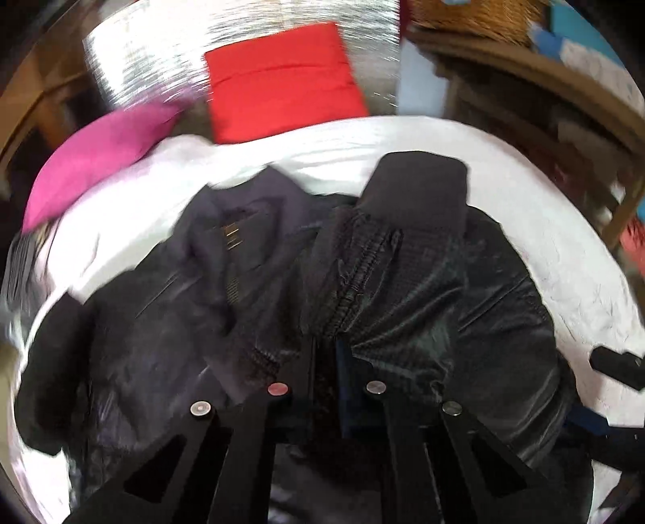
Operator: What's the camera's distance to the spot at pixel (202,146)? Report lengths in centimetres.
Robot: 40.5 centimeters
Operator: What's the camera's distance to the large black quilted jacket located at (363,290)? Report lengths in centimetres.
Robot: 15.4 centimeters
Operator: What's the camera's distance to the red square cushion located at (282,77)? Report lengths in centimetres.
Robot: 43.5 centimeters
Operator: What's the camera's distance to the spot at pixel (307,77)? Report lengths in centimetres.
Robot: 44.0 centimeters
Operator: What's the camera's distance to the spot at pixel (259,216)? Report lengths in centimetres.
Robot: 25.2 centimeters
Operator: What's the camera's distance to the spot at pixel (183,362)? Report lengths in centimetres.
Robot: 16.8 centimeters
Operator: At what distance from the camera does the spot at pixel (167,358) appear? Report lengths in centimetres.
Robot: 17.2 centimeters
